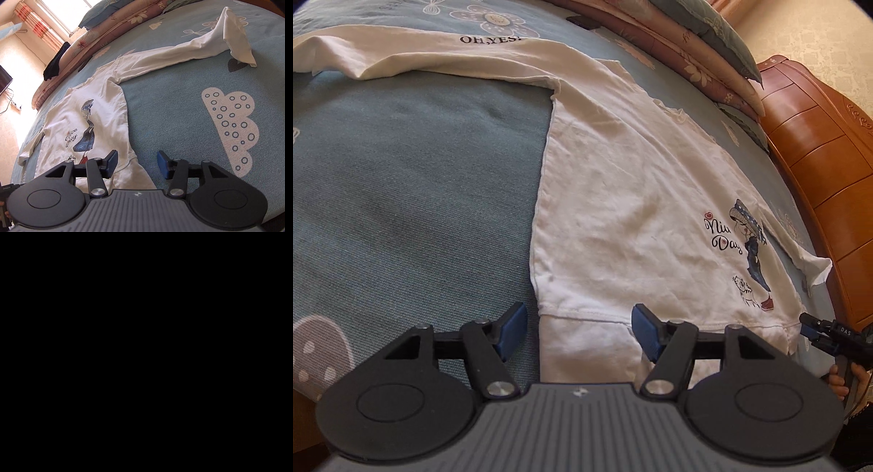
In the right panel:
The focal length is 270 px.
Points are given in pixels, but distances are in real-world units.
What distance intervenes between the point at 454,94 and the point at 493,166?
0.335 ft

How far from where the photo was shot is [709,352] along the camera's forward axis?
0.089 meters

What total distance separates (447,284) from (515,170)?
0.354 ft

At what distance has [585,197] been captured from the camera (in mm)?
229

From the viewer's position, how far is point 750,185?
516mm

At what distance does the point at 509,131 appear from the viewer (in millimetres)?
227

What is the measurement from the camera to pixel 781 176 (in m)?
0.997

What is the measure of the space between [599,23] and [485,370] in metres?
1.022

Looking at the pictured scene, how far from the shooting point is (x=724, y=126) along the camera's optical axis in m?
0.738

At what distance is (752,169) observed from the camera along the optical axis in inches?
26.77

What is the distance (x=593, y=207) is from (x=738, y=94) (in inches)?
47.41

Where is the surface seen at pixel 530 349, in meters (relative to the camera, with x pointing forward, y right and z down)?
(0.153, -0.030, 0.063)

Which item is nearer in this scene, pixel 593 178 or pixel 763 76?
pixel 593 178

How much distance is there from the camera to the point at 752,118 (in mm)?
1014

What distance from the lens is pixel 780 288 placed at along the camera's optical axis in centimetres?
34.8

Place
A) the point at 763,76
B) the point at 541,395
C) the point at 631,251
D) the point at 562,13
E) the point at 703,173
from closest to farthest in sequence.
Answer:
the point at 541,395 → the point at 631,251 → the point at 703,173 → the point at 562,13 → the point at 763,76

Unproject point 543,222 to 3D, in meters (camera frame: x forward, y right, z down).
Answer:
(0.196, -0.027, -0.016)

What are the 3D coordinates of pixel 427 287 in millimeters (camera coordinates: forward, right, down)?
(138, -89, 25)

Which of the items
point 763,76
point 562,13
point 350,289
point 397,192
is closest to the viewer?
point 350,289

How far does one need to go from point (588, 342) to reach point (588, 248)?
0.242 ft

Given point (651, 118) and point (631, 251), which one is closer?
point (631, 251)

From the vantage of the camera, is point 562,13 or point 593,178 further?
point 562,13

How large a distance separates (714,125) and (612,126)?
56.1 cm
